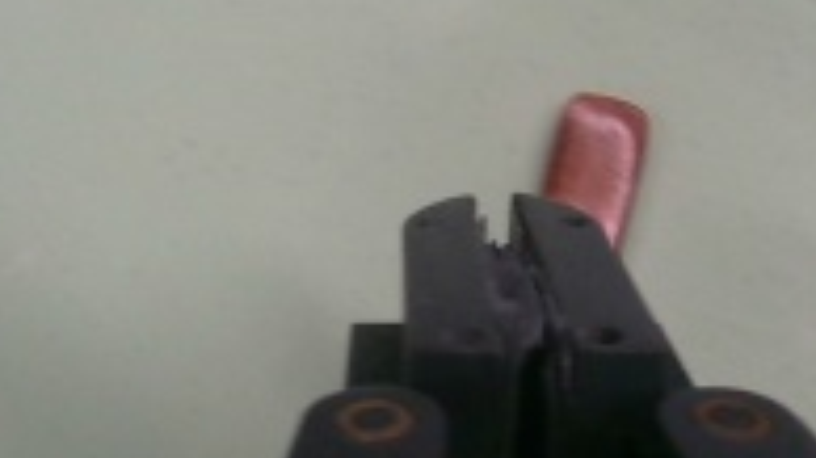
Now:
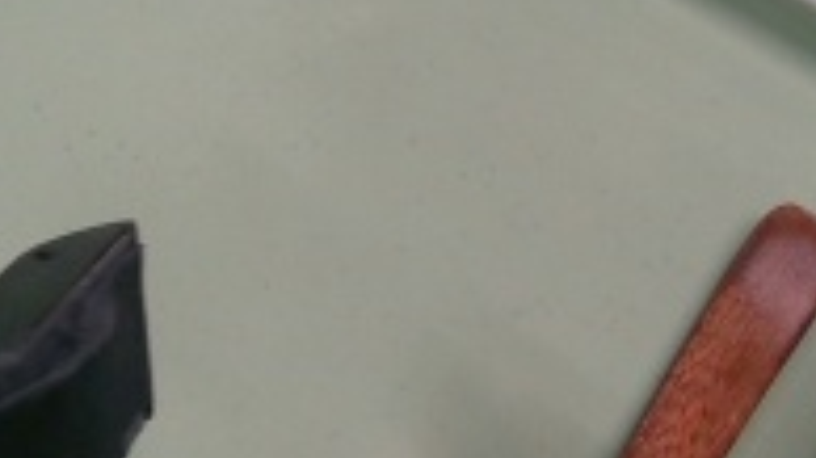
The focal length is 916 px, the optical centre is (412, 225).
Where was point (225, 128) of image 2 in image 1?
[320, 135]
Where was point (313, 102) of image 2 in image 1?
[408, 106]
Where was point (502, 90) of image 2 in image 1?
[602, 89]
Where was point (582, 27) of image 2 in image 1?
[688, 16]
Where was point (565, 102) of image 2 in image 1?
[668, 102]
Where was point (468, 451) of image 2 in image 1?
out of view
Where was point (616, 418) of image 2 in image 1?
hidden
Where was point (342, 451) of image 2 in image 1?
out of view
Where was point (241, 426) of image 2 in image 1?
hidden
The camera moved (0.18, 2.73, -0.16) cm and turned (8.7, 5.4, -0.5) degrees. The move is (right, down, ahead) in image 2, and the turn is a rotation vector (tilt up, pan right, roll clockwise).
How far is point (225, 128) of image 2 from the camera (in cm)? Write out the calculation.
Match in image 1: (320, 135)
Lens distortion: small
Corrected for the turn = (320, 135) rotated by (-8.7, -5.4, 0.5) degrees = (232, 273)
Parallax in y = 273 - 128 = 145 px
Pixels from centre = 273 - 225 = 48 px
Depth = (focal length × move down - pixels from centre × move ahead) / parallax = (916 × 2.73 - 48 × (-0.16)) / 145 = (2500.68 - (-7.68)) / 145 = 2508.36 / 145 = 17.3 cm
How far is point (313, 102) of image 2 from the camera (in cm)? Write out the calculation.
Match in image 1: (408, 106)
Lens distortion: small
Corrected for the turn = (408, 106) rotated by (-8.7, -5.4, 0.5) degrees = (322, 245)
Parallax in y = 245 - 102 = 143 px
Pixels from centre = 245 - 225 = 20 px
Depth = (focal length × move down - pixels from centre × move ahead) / parallax = (916 × 2.73 - 20 × (-0.16)) / 143 = (2500.68 - (-3.2)) / 143 = 2503.88 / 143 = 17.5 cm
